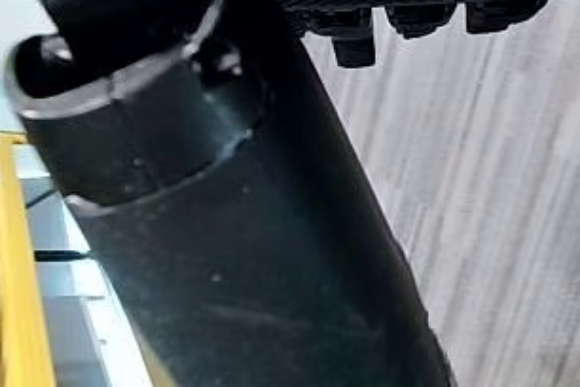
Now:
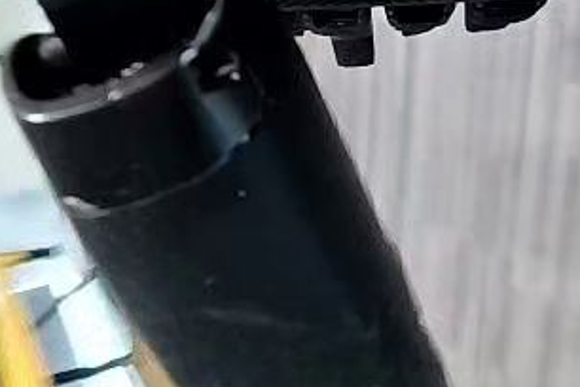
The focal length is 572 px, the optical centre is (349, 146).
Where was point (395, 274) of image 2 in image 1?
on the gripper
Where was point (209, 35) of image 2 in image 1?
on the gripper
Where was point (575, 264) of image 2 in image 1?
[493, 226]
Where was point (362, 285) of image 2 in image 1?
on the gripper
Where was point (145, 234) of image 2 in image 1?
on the gripper
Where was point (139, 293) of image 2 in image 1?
on the gripper
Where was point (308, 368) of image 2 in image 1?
on the gripper
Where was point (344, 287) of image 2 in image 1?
on the gripper
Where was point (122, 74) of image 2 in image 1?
on the gripper
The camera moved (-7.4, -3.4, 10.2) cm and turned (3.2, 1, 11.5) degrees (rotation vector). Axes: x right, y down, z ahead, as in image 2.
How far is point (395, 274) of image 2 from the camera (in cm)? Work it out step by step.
Match in image 1: it moves with the camera, so can't triangulate
Depth by eye ~ 7.7 cm
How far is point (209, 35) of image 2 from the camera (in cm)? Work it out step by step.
Match in image 1: it moves with the camera, so can't triangulate
Depth by eye ~ 5.7 cm
